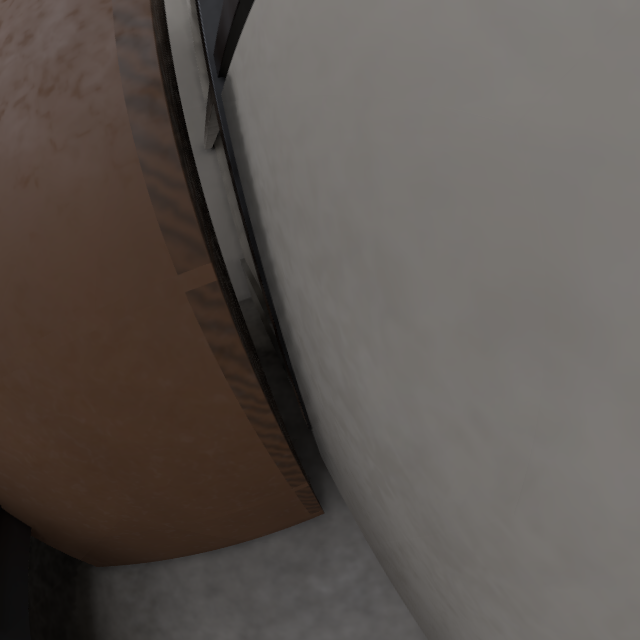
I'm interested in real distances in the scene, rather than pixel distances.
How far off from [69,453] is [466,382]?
67.1 cm

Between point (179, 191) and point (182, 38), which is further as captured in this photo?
point (182, 38)

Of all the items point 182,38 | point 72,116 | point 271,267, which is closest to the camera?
point 72,116

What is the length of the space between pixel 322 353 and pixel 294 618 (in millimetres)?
976

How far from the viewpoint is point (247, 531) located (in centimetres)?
77.2

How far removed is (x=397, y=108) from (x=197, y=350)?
40.1cm

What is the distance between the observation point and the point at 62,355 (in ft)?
0.994

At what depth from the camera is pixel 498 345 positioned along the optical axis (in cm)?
6.9

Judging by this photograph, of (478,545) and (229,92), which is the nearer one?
(478,545)

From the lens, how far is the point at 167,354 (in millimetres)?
378

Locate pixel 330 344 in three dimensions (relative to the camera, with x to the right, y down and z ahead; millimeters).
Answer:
(9, 21, 251)

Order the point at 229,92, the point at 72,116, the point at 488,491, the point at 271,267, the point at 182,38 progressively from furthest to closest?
the point at 182,38 → the point at 271,267 → the point at 229,92 → the point at 72,116 → the point at 488,491

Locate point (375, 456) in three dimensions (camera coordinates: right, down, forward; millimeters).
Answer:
(51, 125, 240)

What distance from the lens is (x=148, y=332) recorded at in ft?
1.151

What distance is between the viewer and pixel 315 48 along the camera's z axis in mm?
86

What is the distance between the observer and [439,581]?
17.5 cm

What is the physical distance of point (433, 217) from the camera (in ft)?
0.253

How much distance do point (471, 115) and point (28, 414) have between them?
65.6cm

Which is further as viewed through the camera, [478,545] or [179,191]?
[179,191]

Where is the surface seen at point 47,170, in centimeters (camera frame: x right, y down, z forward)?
(-32.2, -17.6, 19.4)

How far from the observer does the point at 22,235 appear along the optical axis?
0.688ft

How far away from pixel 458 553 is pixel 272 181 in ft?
1.075

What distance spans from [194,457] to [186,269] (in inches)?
15.48
